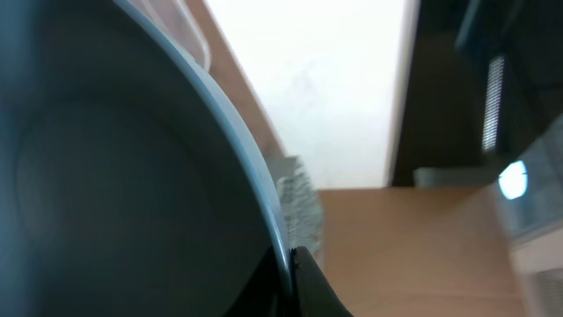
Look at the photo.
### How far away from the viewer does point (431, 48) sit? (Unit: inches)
26.9 in

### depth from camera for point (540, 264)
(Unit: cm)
185.8 cm

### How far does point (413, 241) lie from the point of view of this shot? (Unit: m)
1.149 m

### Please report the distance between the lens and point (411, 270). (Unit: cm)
109.5 cm

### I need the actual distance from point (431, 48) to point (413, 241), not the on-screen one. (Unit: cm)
77.8 cm

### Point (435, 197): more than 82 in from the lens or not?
No

